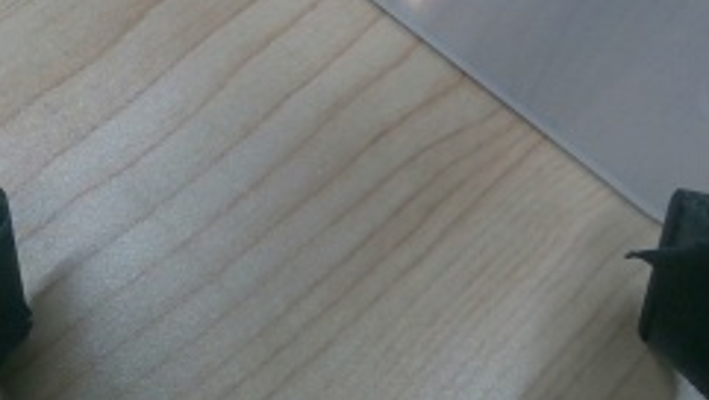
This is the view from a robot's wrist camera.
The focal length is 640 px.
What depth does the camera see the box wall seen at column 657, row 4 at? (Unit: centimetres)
Roughly 12.7 cm from the viewpoint.

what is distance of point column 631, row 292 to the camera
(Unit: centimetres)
Looks like 10.3 cm.

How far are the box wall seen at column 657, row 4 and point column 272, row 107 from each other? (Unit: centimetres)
I get 7.5 cm.

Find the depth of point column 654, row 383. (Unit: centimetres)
Close to 9.7 cm.

